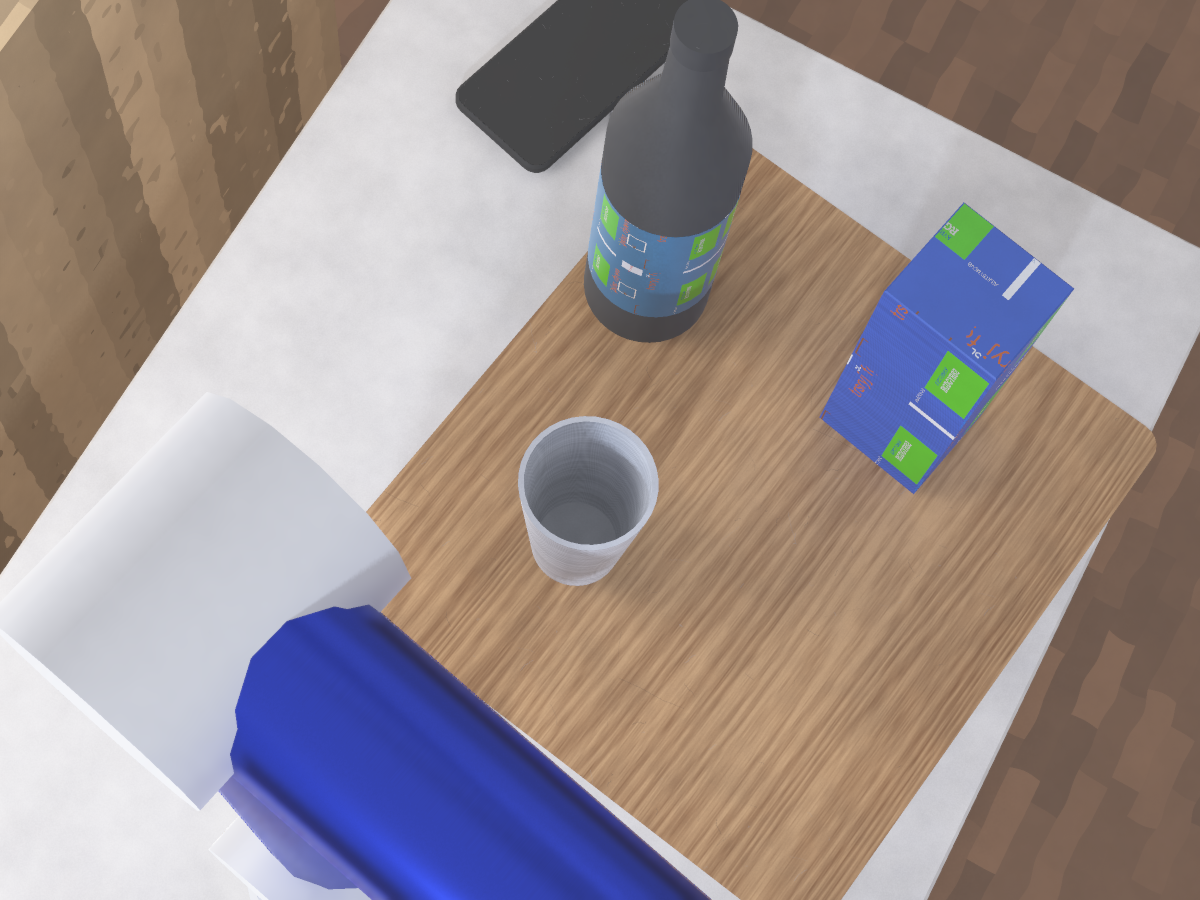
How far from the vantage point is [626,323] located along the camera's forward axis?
46.58 inches

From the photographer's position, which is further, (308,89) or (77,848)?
(308,89)

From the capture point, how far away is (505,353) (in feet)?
3.92

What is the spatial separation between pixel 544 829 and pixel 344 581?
101 mm

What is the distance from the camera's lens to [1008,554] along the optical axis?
1.18 metres

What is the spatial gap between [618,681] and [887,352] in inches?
9.48

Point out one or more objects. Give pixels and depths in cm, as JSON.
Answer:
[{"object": "phone", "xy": [566, 74], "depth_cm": 124.9}, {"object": "cup", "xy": [585, 496], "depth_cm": 115.6}]

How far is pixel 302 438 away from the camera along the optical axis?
3.841 ft

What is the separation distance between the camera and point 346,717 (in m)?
0.63

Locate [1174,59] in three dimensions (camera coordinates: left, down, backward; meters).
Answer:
(-0.582, -0.395, -2.047)

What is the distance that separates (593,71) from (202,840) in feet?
1.70

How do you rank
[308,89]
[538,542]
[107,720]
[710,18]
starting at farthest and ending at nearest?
[308,89] → [538,542] → [710,18] → [107,720]

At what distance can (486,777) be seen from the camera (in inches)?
24.90

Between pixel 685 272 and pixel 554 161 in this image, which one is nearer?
pixel 685 272

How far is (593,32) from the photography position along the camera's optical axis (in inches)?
49.61

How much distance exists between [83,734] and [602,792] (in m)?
0.29

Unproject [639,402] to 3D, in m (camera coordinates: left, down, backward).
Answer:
(-0.023, -0.028, -1.192)

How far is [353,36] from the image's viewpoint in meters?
1.99
